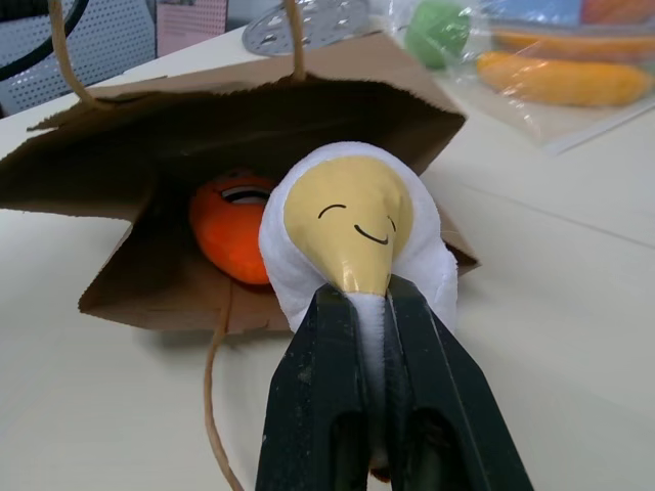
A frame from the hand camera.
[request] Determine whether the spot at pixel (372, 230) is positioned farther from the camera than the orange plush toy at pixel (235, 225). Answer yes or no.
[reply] No
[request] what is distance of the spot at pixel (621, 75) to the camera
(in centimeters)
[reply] I'd estimate 33.9 centimeters.
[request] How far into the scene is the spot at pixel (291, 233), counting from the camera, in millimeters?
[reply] Around 101 millimeters.
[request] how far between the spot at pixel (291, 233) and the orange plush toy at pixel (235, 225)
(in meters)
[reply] It's about 0.107 meters.
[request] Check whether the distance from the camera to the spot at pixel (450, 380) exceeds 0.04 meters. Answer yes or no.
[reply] Yes
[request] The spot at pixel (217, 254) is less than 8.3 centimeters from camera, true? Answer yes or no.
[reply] No
